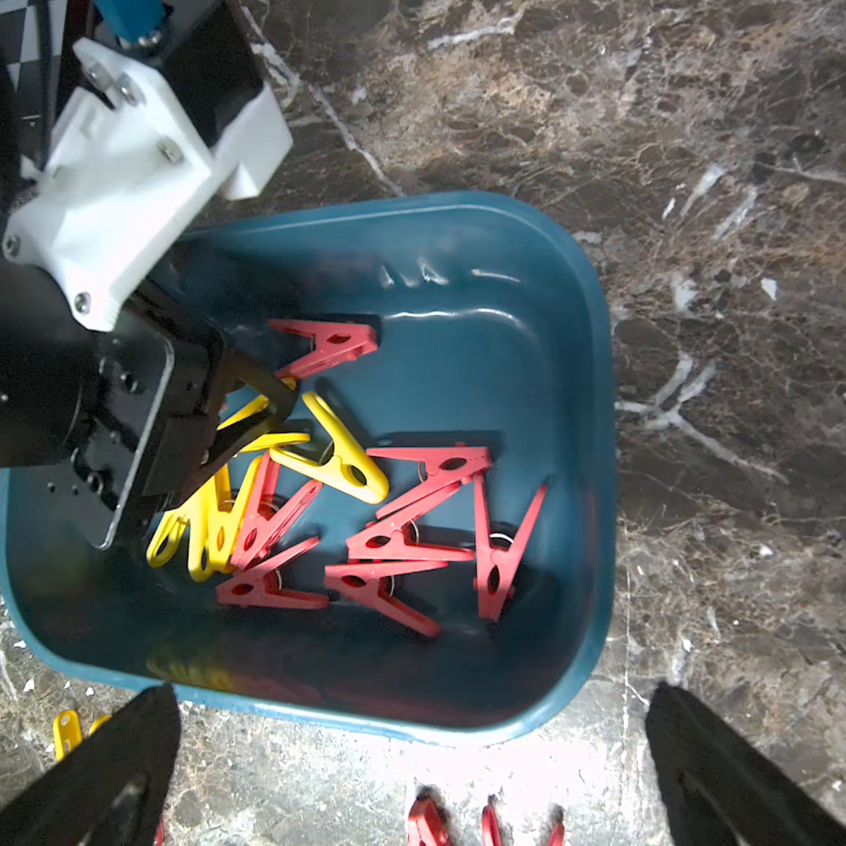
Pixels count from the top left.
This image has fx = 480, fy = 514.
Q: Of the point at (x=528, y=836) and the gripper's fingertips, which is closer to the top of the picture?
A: the gripper's fingertips
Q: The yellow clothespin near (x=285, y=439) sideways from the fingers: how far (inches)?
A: 2.4in left
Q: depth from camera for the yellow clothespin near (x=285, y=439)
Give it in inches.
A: 9.0in
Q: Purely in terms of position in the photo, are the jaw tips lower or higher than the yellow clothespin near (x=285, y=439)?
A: lower
